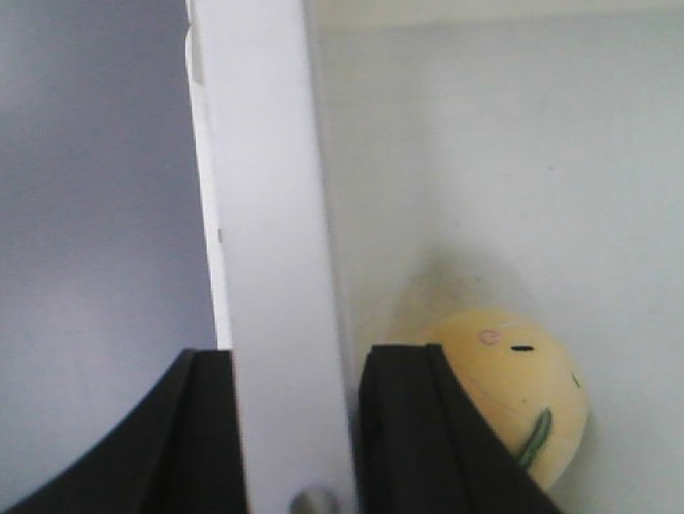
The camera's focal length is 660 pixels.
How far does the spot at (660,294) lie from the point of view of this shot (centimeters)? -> 34.6 cm
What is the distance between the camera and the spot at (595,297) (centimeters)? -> 34.1 cm
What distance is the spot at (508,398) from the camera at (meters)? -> 0.253 m
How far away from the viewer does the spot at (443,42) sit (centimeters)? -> 34.1 cm
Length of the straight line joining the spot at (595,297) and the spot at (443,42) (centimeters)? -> 15.1 cm
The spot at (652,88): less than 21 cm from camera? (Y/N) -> N
